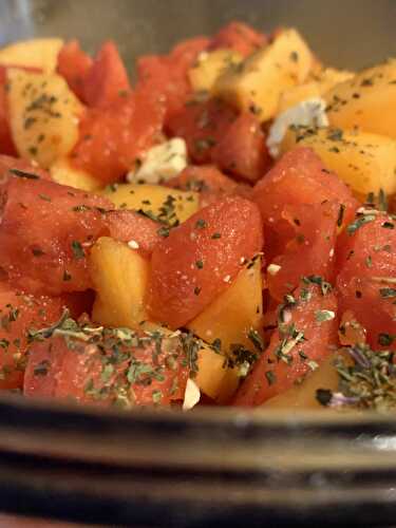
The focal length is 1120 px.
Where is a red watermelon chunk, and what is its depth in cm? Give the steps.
Pixel: (109, 369)
Endpoints: (26, 369), (187, 371)
Size in the image = sqrt((187 - 26)**2 + (371 - 369)**2) = 161 px
True size ~ 2.9 cm
Distance from the camera = focal length * true size / size in the image = 1120 * 2.9 / 161 = 20.2 cm
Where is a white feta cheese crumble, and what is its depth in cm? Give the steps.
Pixel: (298, 119)
Endpoints: (267, 140), (324, 101)
Size in the image = sqrt((324 - 267)**2 + (140 - 101)**2) = 69 px
True size ~ 1.7 cm
Distance from the camera = focal length * true size / size in the image = 1120 * 1.7 / 69 = 27.6 cm
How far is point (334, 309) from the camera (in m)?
0.220
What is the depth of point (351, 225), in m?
0.229
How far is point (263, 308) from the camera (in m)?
0.233
